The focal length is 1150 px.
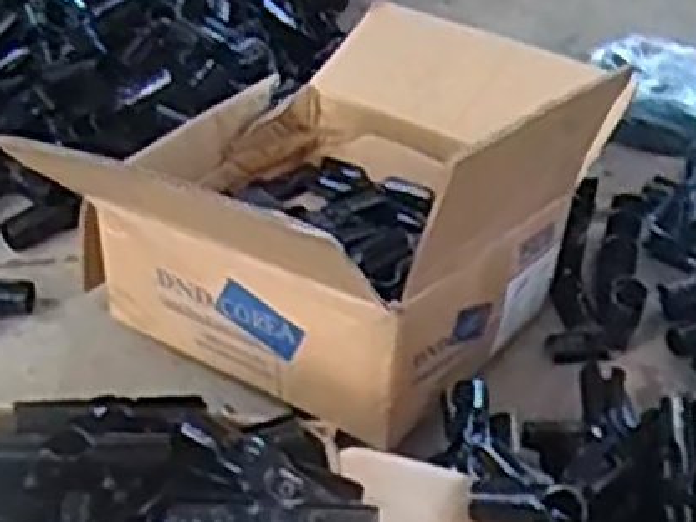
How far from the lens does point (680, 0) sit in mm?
1552

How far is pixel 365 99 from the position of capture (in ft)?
3.718

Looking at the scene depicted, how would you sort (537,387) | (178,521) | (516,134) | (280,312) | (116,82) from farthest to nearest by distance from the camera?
(116,82) > (537,387) > (280,312) > (516,134) > (178,521)

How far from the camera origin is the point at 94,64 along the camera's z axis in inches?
49.12

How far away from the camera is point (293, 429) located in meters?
0.811

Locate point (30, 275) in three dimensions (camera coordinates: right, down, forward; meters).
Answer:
(-0.307, 0.014, 1.115)

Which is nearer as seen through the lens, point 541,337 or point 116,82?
point 541,337

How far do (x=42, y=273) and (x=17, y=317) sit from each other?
0.066m

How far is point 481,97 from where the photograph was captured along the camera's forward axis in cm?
114.0

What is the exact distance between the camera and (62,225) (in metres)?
1.134

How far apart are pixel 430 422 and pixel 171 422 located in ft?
0.797

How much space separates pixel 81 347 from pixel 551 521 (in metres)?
0.502

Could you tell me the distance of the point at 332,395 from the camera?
3.037ft

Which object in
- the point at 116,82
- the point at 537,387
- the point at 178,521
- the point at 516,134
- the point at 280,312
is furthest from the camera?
the point at 116,82

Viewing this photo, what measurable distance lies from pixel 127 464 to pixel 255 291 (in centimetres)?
20.2

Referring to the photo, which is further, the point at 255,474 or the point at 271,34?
the point at 271,34

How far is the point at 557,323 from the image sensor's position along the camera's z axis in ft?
3.591

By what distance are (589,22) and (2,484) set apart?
41.24 inches

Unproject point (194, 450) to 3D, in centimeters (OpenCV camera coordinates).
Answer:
(-10.4, 12.9, 78.3)

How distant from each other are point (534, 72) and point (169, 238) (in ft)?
1.392

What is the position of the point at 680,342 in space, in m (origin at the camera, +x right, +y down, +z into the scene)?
(0.299, 0.073, 1.040)

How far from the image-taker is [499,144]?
2.641 ft

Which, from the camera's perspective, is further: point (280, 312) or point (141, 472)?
point (280, 312)
